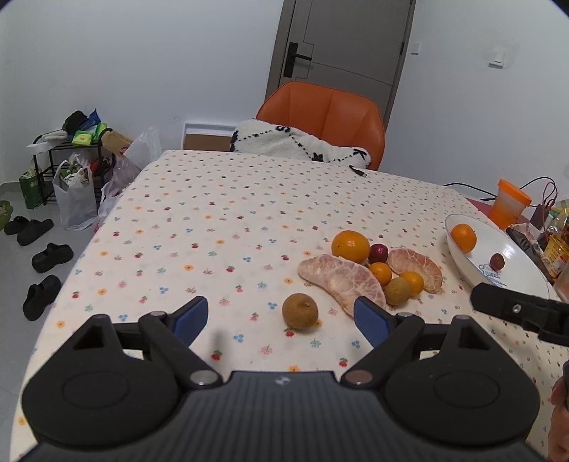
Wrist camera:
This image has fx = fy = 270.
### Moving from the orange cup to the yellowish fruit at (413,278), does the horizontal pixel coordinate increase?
no

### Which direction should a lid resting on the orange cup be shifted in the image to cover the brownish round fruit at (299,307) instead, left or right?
left

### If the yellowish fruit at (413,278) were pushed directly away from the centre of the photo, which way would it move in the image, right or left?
right

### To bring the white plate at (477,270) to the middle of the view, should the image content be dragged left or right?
left

